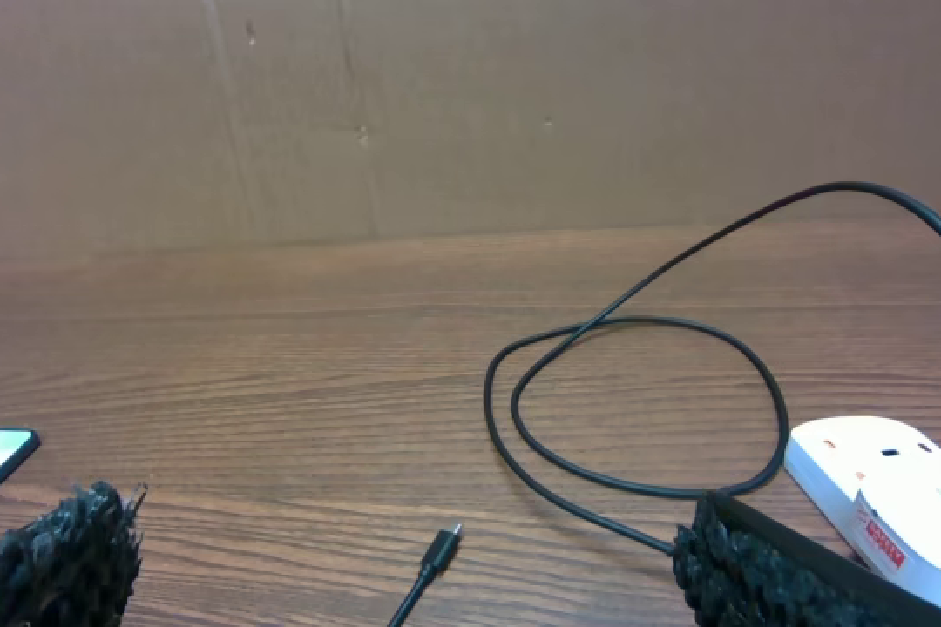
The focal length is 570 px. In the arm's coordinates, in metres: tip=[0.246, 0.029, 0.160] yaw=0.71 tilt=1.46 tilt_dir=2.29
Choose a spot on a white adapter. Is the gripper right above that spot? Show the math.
White adapter: pixel (894, 493)
Spot straight below the gripper: below the image
Gap right in the image ≈ 0.189 m
Gap up in the image ≈ 0.101 m
Image right, in the arm's axes = (cos(yaw), sin(yaw)) = (cos(0.71), sin(0.71)) = (0.758, 0.652)
Image up, in the arm's axes = (-sin(yaw), cos(yaw)) = (-0.652, 0.758)
Move = gap right × image right + gap up × image up = 0.189 × (0.758, 0.652) + 0.101 × (-0.652, 0.758) = (0.077, 0.200) m
Target = tip + move = (0.246, 0.029) + (0.077, 0.200) = (0.323, 0.229) m
Length of the move = √(0.077² + 0.200²) = 0.214 m
Lined up (within 0.02 m)? 0.214 ≥ 0.02, so no
